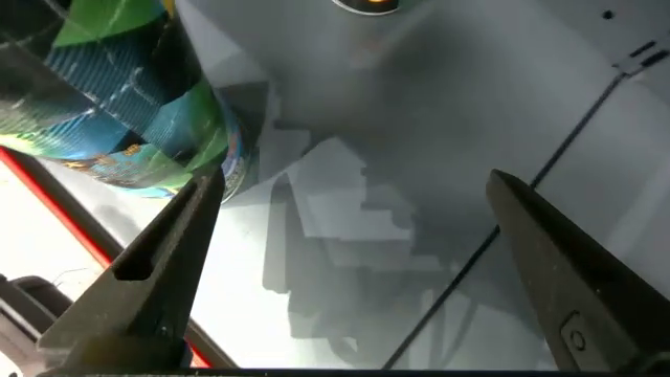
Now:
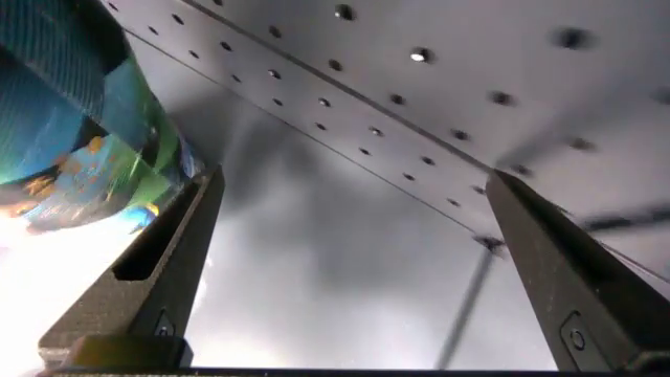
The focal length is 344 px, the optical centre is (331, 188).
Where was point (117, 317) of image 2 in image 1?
on the gripper
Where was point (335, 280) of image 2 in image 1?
[490, 84]
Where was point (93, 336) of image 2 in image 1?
on the gripper
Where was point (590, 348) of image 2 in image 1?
on the gripper
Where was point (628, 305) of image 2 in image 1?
on the gripper
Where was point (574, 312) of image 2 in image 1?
on the gripper
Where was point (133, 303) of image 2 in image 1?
on the gripper
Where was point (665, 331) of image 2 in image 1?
on the gripper
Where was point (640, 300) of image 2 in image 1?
on the gripper
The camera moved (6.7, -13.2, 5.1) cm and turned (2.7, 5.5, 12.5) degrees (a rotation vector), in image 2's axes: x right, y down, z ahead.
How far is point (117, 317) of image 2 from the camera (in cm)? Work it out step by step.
Same point in image 1: it moves with the camera, so can't triangulate
Depth by eye ≈ 6.7 cm
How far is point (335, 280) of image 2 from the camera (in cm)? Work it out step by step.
Same point in image 1: (490, 84)
Lens distortion: small
Corrected for the turn = (490, 84) rotated by (-2.7, -5.5, -12.5) degrees = (427, 78)
Parallax in y = 78 − 280 = -202 px
Pixels from centre = 78 − 188 = -110 px
Depth = (focal length × move down − pixels from centre × move ahead) / parallax = (344 × (-13.2) − (-110) × 5.1) / (-202) = (-4540.8 − (-561)) / (-202) = -3979.8 / (-202) = 19.7 cm
